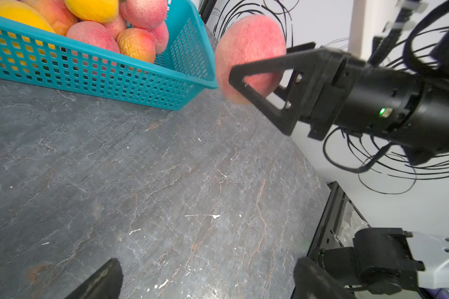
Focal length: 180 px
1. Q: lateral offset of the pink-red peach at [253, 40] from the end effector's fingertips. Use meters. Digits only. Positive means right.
0.043
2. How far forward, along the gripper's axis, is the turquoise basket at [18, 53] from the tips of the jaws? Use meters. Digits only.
0.183
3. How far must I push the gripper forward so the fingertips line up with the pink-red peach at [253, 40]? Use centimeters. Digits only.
13.8
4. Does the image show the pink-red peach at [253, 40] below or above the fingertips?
above
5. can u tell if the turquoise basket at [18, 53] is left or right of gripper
left
